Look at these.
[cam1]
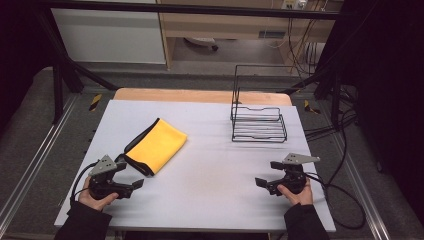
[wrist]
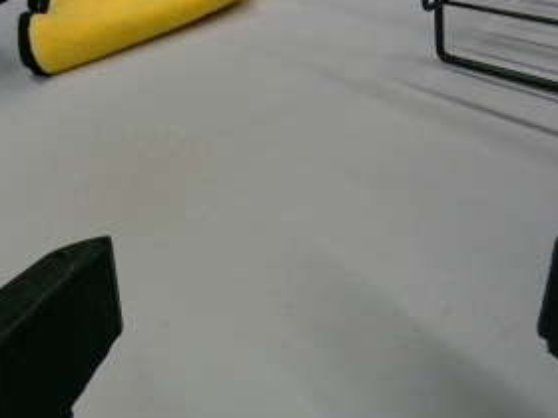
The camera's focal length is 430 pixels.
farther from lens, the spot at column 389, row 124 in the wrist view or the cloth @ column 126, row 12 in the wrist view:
The cloth @ column 126, row 12 in the wrist view.
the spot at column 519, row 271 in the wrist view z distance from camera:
149mm.
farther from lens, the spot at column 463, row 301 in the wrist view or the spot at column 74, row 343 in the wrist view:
The spot at column 463, row 301 in the wrist view.
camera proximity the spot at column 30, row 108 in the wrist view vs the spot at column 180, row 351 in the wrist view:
The spot at column 180, row 351 in the wrist view.
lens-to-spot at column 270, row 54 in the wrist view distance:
288mm.
